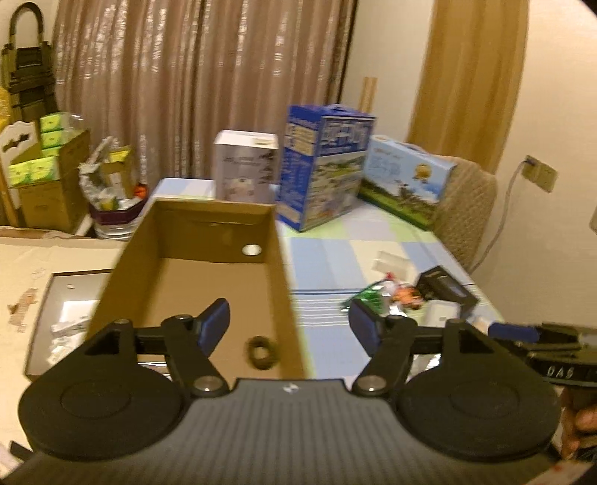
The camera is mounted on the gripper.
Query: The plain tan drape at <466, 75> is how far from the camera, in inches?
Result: 27.8
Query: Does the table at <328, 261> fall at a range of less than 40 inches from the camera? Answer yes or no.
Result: Yes.
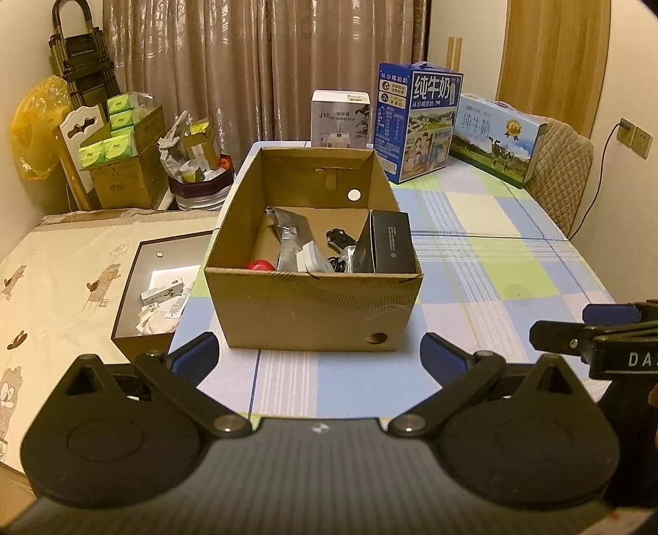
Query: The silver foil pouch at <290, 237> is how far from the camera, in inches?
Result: 17.3
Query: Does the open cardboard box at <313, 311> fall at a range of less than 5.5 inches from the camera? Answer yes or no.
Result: No.
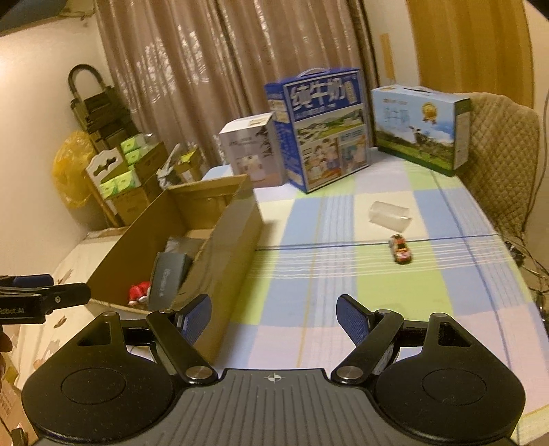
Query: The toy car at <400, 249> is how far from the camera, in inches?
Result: 15.7
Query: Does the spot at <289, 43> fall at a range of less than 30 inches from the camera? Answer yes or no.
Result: No.
